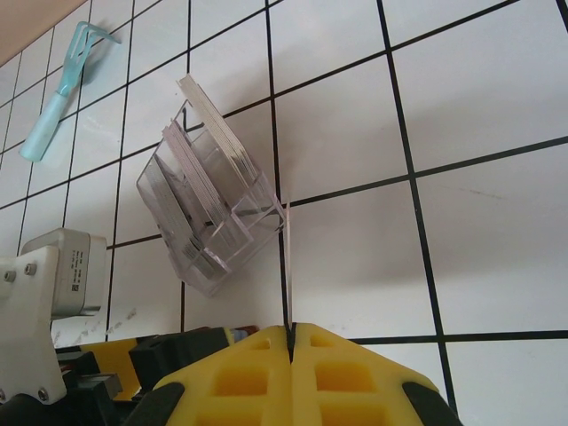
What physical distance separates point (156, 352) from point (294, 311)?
0.107 metres

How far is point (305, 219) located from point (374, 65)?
12.5cm

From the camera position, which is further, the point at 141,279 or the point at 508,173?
the point at 141,279

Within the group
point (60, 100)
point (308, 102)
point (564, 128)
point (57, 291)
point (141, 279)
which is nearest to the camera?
point (57, 291)

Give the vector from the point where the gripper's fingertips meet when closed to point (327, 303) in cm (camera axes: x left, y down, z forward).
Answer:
(-2.8, 2.4, 14.2)

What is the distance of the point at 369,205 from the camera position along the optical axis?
0.776ft

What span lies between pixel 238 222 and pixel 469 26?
201 mm

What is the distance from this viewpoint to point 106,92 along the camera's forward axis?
0.440 meters

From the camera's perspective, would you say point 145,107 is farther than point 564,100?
Yes

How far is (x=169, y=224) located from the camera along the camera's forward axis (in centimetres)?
25.4

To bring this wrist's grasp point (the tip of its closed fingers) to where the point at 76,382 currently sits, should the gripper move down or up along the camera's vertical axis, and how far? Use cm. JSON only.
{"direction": "down", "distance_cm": 4.1}

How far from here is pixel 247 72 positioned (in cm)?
32.3

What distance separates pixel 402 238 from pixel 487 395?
94 mm

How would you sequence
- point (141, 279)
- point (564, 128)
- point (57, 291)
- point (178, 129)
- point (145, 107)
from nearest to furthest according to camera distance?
1. point (57, 291)
2. point (564, 128)
3. point (178, 129)
4. point (141, 279)
5. point (145, 107)

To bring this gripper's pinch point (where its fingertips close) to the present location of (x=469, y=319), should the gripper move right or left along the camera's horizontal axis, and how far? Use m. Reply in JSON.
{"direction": "right", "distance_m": 0.101}

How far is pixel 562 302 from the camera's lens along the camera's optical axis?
0.175 m

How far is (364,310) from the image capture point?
0.222m

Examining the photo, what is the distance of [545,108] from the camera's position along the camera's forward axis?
7.77 inches

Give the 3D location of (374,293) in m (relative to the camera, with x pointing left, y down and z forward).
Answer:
(-0.058, 0.048, 0.222)

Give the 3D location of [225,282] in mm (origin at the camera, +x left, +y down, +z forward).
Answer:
(46, 53, 281)

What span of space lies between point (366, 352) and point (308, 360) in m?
0.013

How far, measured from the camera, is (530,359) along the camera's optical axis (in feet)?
0.577

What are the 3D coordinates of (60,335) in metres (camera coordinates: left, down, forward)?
(0.240, 0.128, 0.373)

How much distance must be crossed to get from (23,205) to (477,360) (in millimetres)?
561

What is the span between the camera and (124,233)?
0.358 metres

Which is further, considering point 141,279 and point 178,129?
point 141,279

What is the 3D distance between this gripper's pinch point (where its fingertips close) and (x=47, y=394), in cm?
12.3
